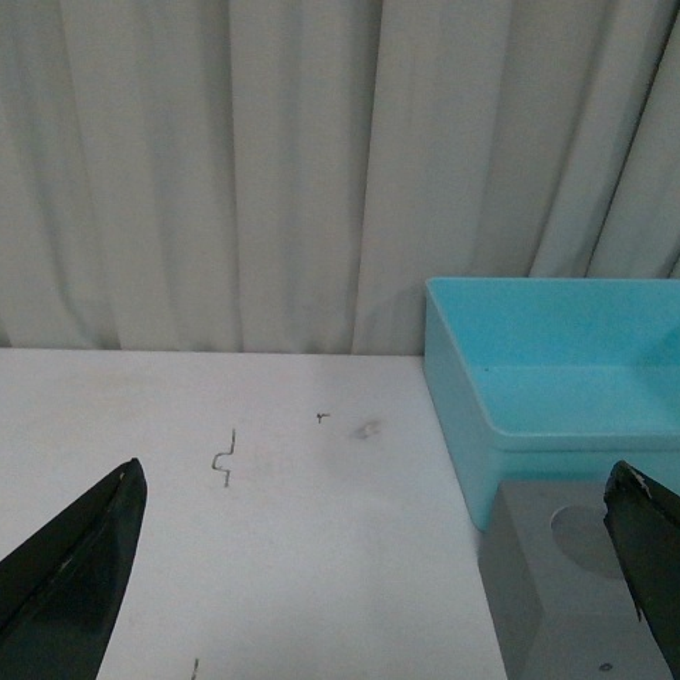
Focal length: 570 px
In camera coordinates, the round-recess cube at (567, 597) has a depth of 28 cm.
The lateral and vertical move bringing the gripper in line with the round-recess cube at (567, 597) is 12 cm right and 18 cm down.
